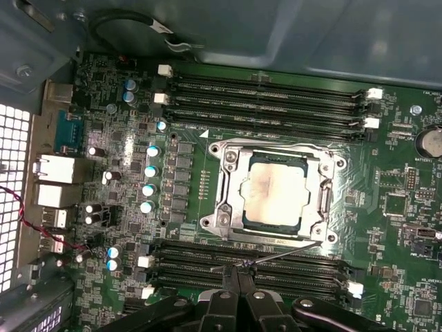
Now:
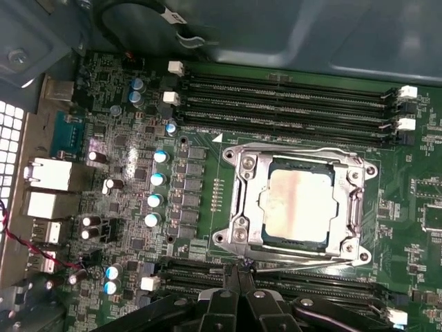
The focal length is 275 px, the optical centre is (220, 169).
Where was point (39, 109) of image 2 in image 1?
[43, 110]
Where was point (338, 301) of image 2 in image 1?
[307, 276]
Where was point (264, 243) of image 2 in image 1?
[244, 226]
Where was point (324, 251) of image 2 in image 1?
[296, 233]
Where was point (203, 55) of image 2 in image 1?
[190, 57]
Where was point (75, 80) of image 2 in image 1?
[73, 81]
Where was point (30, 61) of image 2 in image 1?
[35, 73]
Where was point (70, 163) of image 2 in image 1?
[72, 159]
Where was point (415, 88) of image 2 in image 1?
[380, 90]
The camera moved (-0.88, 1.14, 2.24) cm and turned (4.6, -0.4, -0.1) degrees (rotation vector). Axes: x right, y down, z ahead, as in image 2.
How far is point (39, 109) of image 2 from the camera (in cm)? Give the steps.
Same point in image 1: (43, 110)
Lens distortion: small
With the camera's turn undone = (43, 110) rotated by (-4.6, 0.4, 0.1) degrees = (48, 133)
Shift in y = 133 − 109 = 24 px
Pixels from centre = 133 − 169 = -36 px
Depth = (focal length × move down − pixels from centre × move ahead) ÷ shift = (275 × 1.14 − (-36) × 2.24) ÷ 24 = (313.5 − (-80.64)) ÷ 24 = 394.14 ÷ 24 = 16.4 cm
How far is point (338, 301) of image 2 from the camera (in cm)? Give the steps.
Same point in image 1: (307, 276)
Lens distortion: small
With the camera's turn undone = (307, 276) rotated by (-4.6, 0.4, 0.1) degrees = (312, 303)
Shift in x = 312 − 338 = -26 px
Pixels from centre = 312 − 220 = 92 px
Depth = (focal length × move right − pixels from centre × move ahead) ÷ shift = (275 × (-0.88) − 92 × 2.24) ÷ (-26) = (-242 − 206.08) ÷ (-26) = -448.08 ÷ (-26) = 17.2 cm
